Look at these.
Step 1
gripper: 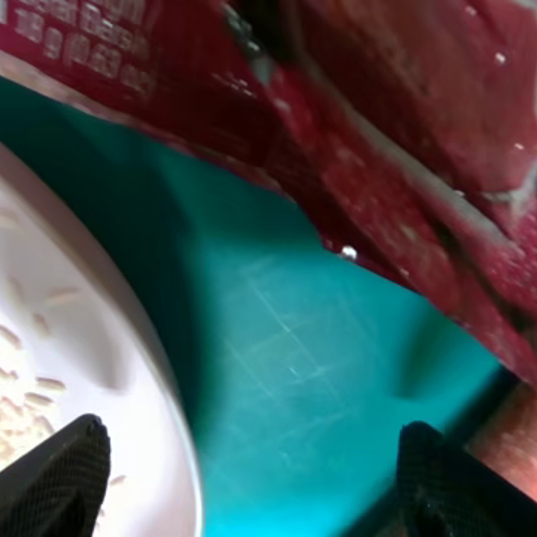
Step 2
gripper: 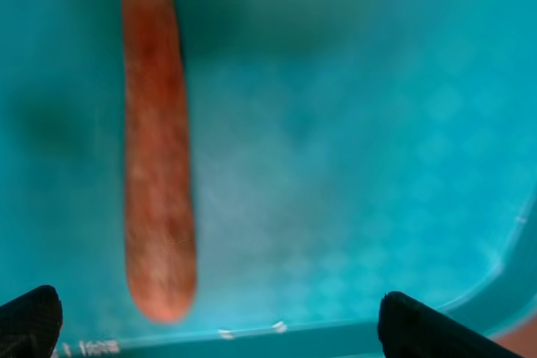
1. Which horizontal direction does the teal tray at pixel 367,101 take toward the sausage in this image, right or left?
left
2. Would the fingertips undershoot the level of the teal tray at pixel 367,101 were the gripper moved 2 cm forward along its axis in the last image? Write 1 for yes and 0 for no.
1
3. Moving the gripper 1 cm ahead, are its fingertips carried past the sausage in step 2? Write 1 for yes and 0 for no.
0
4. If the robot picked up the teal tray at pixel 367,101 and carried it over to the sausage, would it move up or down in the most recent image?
down
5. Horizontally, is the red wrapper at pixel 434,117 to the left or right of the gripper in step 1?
right
